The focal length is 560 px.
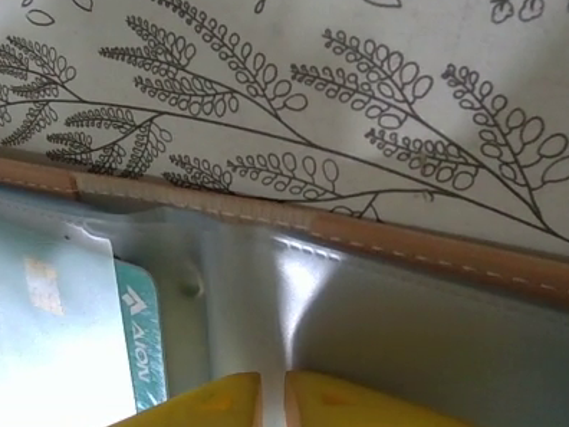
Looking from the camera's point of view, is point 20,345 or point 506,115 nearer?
point 506,115

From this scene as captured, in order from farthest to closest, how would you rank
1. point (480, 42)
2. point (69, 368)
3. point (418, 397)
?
point (69, 368)
point (418, 397)
point (480, 42)

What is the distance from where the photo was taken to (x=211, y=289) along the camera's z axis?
0.094 meters

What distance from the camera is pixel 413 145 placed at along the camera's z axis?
0.072m

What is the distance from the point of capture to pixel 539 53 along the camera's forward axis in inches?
2.44

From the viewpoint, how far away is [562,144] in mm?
65

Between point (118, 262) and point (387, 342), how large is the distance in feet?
0.142

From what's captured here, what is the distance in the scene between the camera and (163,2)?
8.0 centimetres

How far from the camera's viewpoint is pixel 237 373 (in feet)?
0.294

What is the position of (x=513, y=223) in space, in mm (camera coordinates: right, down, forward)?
(29, 1, 71)

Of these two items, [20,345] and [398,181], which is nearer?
[398,181]

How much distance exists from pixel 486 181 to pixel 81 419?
9.5cm

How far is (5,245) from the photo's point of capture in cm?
10.3

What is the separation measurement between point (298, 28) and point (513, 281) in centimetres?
4.3

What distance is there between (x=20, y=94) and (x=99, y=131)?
0.062ft

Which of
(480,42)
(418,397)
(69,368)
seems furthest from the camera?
(69,368)

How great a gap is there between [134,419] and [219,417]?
0.037 feet

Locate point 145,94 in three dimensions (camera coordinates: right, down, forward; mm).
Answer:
(-22, -19, 88)

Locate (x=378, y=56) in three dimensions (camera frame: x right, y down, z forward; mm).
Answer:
(12, -20, 70)

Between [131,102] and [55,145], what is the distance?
0.022 meters

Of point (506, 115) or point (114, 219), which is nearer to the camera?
point (506, 115)

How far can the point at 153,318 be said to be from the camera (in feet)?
0.298

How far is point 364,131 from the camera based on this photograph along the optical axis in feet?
0.244
